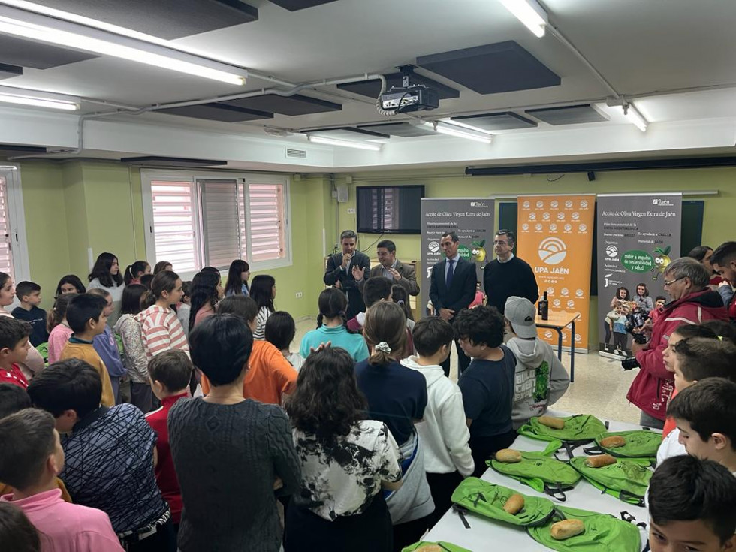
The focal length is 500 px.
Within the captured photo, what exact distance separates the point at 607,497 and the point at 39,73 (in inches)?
158

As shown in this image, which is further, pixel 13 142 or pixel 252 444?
pixel 13 142

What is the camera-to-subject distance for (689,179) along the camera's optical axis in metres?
6.32

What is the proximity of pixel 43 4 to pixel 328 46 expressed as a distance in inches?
52.5

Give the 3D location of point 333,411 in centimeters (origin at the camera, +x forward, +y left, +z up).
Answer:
(161, 11, -44)

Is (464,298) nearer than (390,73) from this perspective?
No

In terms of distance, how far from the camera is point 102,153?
5.18 meters

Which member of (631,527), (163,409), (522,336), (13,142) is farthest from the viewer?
(13,142)

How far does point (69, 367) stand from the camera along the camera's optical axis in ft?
5.70

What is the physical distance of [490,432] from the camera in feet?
7.90

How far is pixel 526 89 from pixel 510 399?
2322 millimetres

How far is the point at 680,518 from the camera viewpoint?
1.21 meters

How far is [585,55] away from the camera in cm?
299

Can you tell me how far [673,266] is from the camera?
2971mm

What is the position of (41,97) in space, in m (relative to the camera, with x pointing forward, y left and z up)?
(3.82, 2.51, 1.38)

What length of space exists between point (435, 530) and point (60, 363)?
1485 millimetres

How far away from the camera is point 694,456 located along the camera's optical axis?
4.62 feet

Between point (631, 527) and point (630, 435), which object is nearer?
point (631, 527)

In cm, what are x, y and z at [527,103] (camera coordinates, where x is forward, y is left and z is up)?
(434, -140, 151)

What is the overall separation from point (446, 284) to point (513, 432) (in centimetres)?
249

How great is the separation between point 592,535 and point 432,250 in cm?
626

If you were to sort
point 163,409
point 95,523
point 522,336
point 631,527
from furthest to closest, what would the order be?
1. point 522,336
2. point 163,409
3. point 631,527
4. point 95,523

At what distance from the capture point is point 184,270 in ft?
23.2
